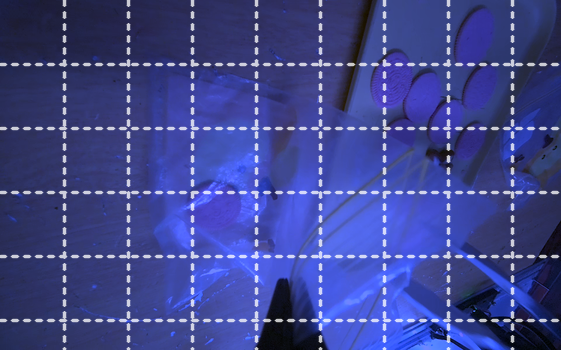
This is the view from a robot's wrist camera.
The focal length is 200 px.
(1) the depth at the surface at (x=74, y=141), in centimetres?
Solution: 12.3 centimetres
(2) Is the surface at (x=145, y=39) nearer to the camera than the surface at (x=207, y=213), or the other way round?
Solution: the surface at (x=145, y=39)
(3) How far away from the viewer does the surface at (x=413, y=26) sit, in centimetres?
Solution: 16.7 centimetres
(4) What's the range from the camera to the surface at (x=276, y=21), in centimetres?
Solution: 13.4 centimetres
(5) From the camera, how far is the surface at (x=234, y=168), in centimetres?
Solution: 16.3 centimetres
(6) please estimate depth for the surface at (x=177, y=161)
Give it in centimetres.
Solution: 14.7 centimetres
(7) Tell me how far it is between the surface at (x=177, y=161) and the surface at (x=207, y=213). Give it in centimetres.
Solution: 4.8 centimetres
